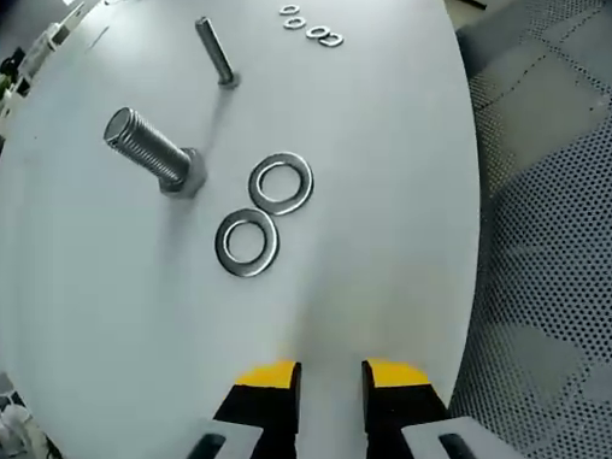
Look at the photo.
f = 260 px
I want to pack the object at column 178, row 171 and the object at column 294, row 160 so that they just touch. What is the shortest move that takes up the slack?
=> about 1.1 inches
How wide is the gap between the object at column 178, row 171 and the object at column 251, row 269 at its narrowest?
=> about 1.0 inches
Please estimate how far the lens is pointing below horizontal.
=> about 78°
